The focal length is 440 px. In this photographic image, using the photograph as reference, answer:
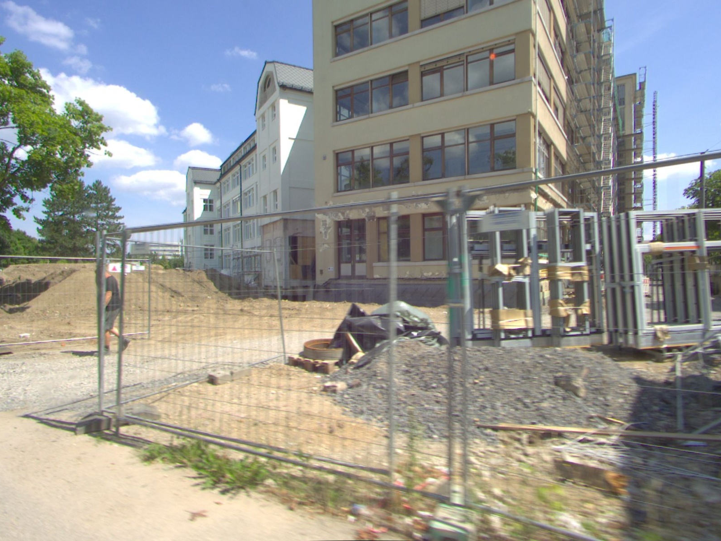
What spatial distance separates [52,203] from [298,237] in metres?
54.7

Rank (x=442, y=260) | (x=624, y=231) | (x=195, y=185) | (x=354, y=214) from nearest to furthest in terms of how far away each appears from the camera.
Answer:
1. (x=624, y=231)
2. (x=442, y=260)
3. (x=354, y=214)
4. (x=195, y=185)

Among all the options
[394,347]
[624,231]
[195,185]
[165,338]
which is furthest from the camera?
[195,185]

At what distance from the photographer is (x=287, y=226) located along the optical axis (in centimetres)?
3950

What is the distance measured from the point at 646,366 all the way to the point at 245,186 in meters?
60.8

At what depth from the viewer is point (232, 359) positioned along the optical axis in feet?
27.5

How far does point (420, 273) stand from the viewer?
80.5 feet

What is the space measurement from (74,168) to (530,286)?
721 inches

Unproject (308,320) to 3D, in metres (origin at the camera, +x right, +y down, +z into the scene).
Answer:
(-1.73, 1.58, 14.64)

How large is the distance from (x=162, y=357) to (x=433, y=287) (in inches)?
682

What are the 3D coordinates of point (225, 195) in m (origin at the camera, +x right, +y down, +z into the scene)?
(-22.33, -11.83, 73.62)

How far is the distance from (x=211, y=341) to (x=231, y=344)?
0.83 metres

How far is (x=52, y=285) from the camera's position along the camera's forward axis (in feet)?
70.0

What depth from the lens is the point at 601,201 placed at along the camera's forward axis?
3803 centimetres

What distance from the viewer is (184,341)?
11.0 metres

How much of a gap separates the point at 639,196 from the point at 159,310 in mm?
72210

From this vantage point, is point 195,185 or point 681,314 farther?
point 195,185

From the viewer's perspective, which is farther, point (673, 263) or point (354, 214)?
point (354, 214)

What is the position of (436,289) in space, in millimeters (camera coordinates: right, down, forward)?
(4142, 983, 23987)

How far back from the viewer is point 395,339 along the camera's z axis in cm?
654

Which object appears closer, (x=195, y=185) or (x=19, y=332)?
(x=19, y=332)

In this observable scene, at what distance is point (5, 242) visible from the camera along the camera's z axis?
74.4 meters

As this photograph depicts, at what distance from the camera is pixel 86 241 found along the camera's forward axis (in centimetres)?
6900
